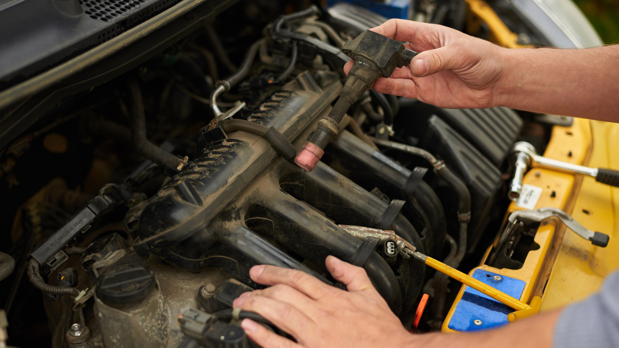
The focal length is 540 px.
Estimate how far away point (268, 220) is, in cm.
67.9
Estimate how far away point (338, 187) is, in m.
0.74
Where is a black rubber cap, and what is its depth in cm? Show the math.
Location: (125, 283)
Endpoints: (96, 290), (154, 276)
Apparent span = sqrt((154 - 96)**2 + (290 - 276)**2) = 60 px
Physical span ~ 6.3 cm
Distance = focal length * physical span / apparent span = 540 * 6.3 / 60 = 56.7 cm
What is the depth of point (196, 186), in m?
0.61
